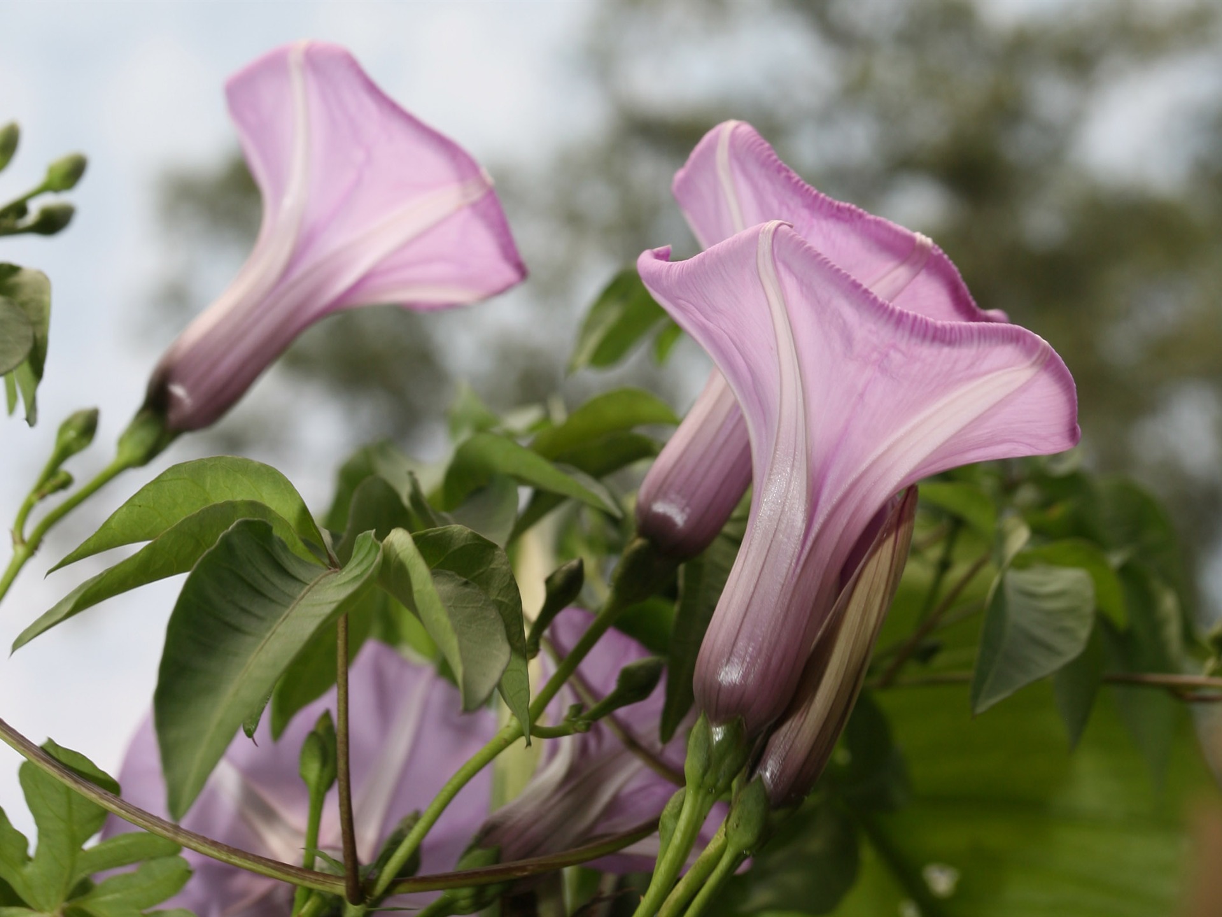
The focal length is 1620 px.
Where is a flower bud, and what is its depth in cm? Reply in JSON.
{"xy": [837, 663], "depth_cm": 21.0}
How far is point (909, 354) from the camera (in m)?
0.200
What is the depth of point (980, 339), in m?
0.195
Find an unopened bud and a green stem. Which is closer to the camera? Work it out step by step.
Unopened bud: pixel (556, 599), depth ~ 23.1 cm
Green stem: pixel (345, 764), depth ~ 20.3 cm
Comparison: 20.3 < 23.1
Answer: green stem
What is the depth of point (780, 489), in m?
0.214
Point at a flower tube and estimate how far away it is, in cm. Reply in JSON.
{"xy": [836, 434], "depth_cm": 21.3}
